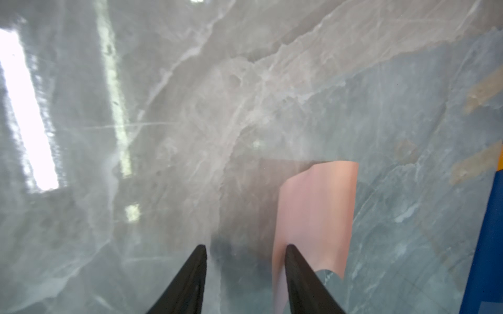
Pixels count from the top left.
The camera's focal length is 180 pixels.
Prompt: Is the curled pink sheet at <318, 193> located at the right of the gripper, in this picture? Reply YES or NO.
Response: YES

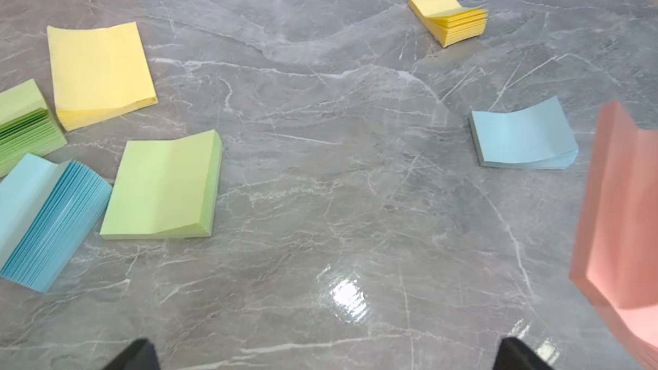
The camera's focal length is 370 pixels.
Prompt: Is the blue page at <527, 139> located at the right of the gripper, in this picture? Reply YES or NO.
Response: YES

